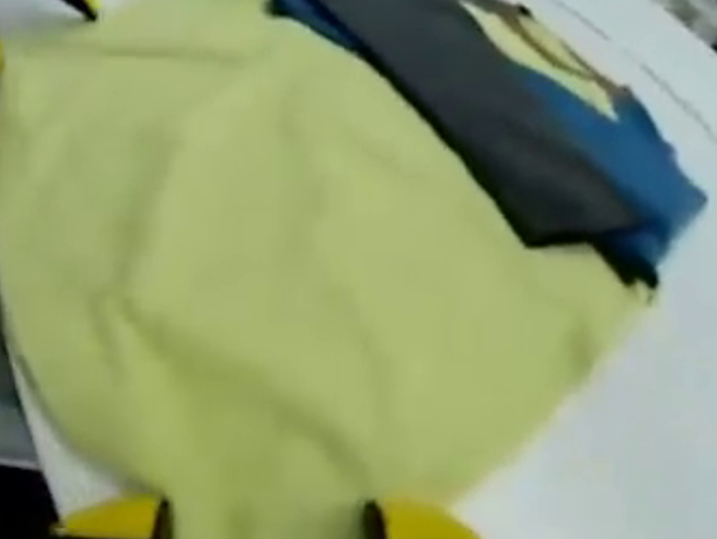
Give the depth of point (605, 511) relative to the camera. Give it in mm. 132 mm.
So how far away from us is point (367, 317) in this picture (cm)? 15.5 cm.
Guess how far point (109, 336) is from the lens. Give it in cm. 13.1 cm.
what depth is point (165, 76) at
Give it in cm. 21.4 cm.
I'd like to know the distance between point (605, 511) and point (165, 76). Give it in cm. 28.3 cm.
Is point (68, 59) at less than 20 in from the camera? Yes.
